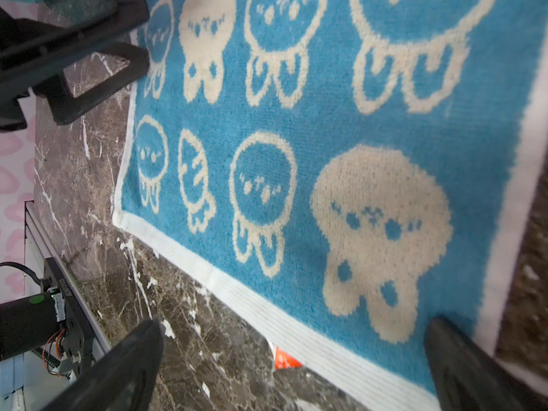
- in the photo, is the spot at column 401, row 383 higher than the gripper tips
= Nope.
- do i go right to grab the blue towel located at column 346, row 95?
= Yep.
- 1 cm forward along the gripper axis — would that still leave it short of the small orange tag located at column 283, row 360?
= Yep.
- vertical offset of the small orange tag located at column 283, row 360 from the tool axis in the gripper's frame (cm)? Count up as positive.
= -6
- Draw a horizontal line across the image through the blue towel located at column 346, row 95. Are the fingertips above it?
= Nope.
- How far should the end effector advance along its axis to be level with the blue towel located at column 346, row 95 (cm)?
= 5
